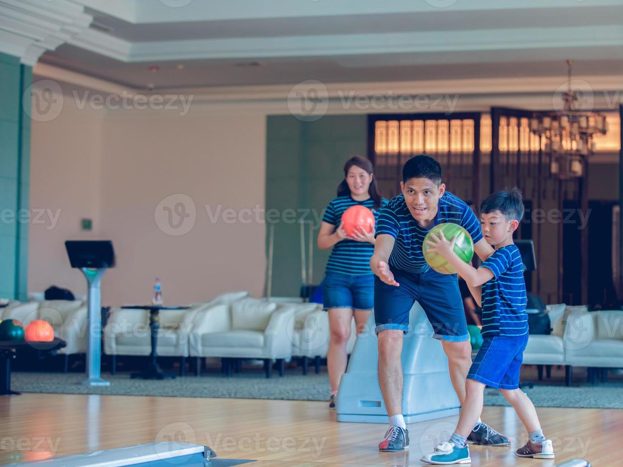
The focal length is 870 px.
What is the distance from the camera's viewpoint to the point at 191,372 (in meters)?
8.86

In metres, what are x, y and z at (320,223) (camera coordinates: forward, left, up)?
(12.43, -0.12, 0.15)

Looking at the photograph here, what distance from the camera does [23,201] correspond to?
919 cm

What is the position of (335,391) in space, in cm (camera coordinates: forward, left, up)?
(520, -14, -95)

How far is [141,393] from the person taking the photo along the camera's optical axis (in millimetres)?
6511

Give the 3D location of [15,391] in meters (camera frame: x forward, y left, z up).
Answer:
(6.50, 2.21, -1.18)

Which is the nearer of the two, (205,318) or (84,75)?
(205,318)

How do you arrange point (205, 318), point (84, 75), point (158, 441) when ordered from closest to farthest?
point (158, 441) < point (205, 318) < point (84, 75)

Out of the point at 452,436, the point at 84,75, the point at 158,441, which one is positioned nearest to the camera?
the point at 452,436

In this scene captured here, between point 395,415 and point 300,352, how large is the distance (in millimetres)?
4875

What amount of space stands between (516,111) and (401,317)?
848 centimetres

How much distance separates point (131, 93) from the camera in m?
12.4

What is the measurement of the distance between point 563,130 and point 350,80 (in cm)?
301

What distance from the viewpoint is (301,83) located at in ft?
38.8

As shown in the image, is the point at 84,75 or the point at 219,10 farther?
the point at 84,75

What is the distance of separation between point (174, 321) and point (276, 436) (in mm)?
4801

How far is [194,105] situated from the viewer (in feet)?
41.6

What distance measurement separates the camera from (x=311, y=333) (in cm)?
847

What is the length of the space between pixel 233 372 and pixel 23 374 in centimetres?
209

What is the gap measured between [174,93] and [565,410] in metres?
8.44

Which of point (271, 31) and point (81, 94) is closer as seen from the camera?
point (271, 31)

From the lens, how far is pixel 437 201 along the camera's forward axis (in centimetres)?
347

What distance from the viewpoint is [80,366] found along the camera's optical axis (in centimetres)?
933
